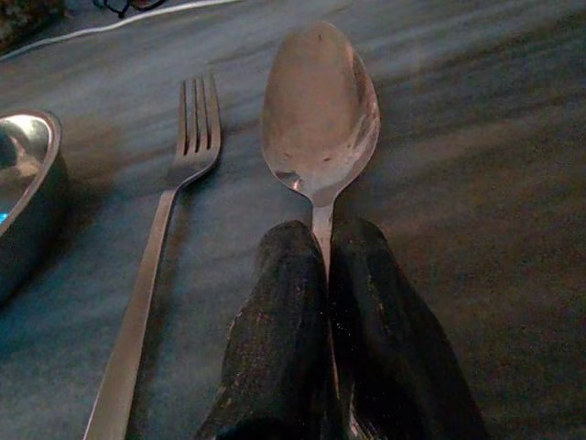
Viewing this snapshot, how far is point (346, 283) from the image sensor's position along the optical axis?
76mm

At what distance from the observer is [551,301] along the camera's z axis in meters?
0.086

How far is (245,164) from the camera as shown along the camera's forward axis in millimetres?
144

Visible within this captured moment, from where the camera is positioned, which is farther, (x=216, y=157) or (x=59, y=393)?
(x=216, y=157)

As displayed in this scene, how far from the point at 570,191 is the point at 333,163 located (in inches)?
2.65

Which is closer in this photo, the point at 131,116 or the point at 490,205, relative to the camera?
the point at 490,205

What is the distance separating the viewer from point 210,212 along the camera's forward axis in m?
0.133

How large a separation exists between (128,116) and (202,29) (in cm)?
9.9

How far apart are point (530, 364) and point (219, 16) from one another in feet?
0.907

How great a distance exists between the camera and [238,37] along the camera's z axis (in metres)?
0.232

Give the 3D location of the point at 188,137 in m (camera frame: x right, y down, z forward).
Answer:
(-0.047, -0.035, 0.167)

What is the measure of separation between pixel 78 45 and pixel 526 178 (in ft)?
1.187

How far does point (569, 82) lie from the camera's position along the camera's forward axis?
0.412 feet

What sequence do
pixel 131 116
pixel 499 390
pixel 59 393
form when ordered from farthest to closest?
pixel 131 116, pixel 59 393, pixel 499 390

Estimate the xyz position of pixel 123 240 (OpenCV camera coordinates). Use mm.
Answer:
(-63, 10, 138)

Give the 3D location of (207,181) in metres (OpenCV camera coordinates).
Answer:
(-0.033, -0.013, 0.145)

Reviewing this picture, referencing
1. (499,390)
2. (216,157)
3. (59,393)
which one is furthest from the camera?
(216,157)

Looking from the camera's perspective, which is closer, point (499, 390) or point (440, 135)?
point (499, 390)

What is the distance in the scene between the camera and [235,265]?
0.114 metres

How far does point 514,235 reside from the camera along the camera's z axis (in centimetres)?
9.8

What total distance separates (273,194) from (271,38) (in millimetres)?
132

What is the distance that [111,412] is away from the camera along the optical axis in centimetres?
9.3

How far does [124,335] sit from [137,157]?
0.093m
